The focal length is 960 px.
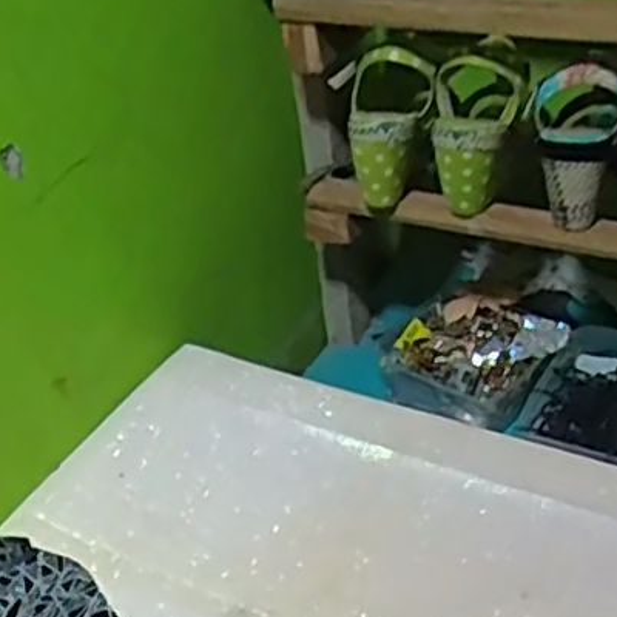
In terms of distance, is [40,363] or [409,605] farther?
[40,363]

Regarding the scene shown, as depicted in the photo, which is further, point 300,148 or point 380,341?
point 380,341

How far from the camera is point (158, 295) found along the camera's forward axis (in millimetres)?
923

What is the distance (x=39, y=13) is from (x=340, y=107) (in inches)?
12.54

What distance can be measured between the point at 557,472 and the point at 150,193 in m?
0.44

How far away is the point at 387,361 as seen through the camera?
102.9 cm

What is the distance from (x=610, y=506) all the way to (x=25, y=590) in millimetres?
431

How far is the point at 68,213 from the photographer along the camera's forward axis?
0.79 meters

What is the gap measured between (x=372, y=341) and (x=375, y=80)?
35.4 cm

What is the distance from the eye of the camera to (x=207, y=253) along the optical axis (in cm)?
99.5

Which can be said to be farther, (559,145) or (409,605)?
(559,145)

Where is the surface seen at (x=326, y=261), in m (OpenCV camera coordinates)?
(0.020, -0.052, 1.082)

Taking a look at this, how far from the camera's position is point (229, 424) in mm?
859

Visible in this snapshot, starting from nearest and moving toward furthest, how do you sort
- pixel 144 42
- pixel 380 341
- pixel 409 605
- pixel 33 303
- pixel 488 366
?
1. pixel 409 605
2. pixel 33 303
3. pixel 144 42
4. pixel 488 366
5. pixel 380 341

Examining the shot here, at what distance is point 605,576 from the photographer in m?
0.69

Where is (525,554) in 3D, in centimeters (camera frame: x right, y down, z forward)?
(16.2, 18.4, 71.2)

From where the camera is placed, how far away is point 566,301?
115.5 cm

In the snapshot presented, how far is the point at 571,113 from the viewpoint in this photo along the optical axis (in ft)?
2.93

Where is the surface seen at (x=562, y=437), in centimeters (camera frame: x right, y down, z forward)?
(23.6, 12.0, 89.4)

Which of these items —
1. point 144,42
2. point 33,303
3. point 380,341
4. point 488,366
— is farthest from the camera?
point 380,341

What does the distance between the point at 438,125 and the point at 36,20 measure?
1.111ft

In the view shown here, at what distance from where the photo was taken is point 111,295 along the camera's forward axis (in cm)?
85.9

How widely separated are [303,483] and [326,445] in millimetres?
41
